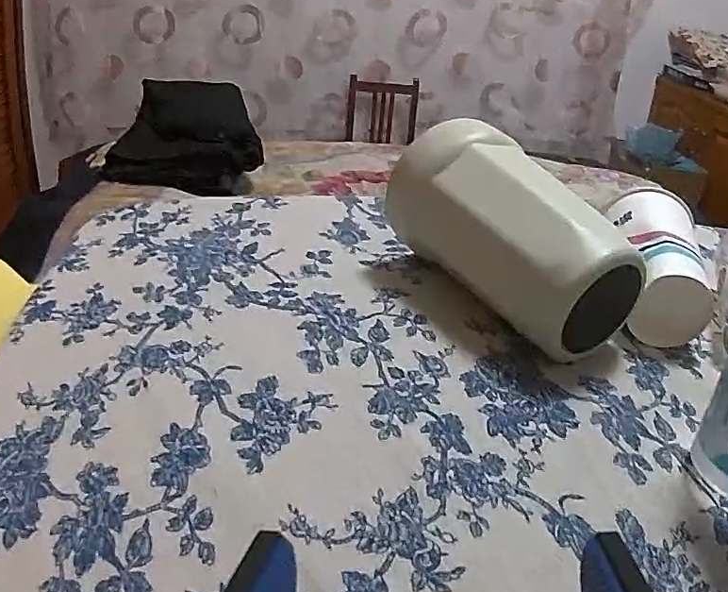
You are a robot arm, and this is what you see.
(1) Which is further off, the point at (334, 255) or the wooden chair located at (384, 108)?
Solution: The wooden chair located at (384, 108)
(2) Is there a blue floral sheet in this image? (Y/N)
Solution: Y
